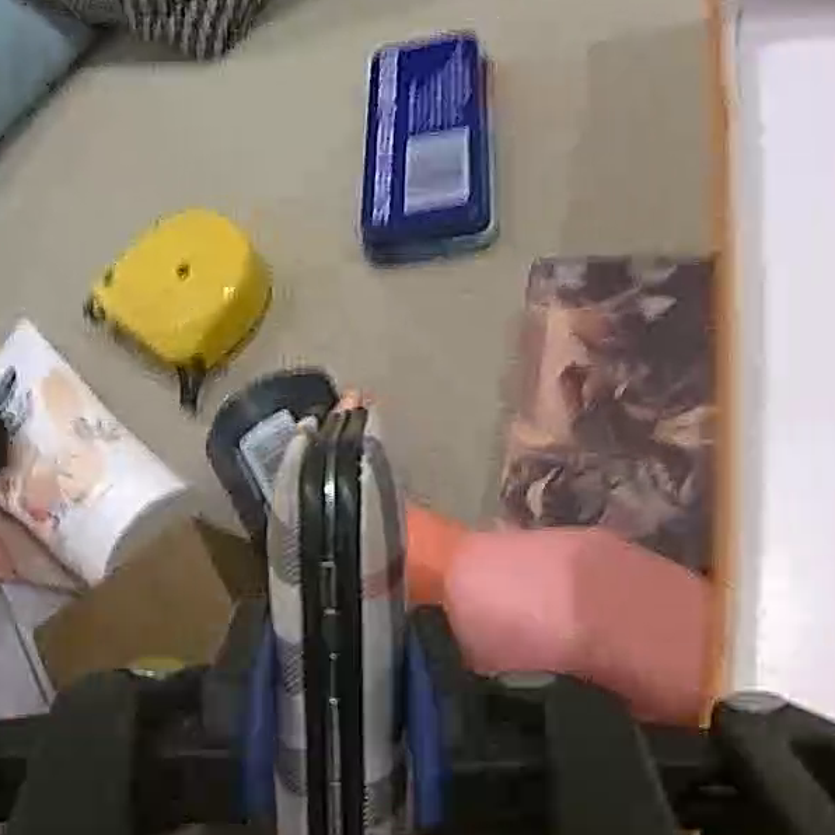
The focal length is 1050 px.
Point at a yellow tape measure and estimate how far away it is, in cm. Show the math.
Location: (185, 285)
Opposite edges: (137, 355), (243, 229)
Span in the image = √((243 − 137)² + (355 − 229)²) = 165 px
Actual span ≈ 5.1 cm
Depth = focal length × actual span / span in the image = 1050 × 5.1 / 165 = 32.5 cm
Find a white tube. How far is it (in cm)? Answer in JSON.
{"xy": [84, 467], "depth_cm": 28.6}
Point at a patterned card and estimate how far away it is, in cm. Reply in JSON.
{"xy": [610, 390], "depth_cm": 24.2}
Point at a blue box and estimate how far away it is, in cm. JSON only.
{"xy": [428, 145], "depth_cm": 31.8}
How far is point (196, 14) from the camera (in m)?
0.404
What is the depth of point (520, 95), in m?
0.344
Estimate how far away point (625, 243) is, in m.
0.298
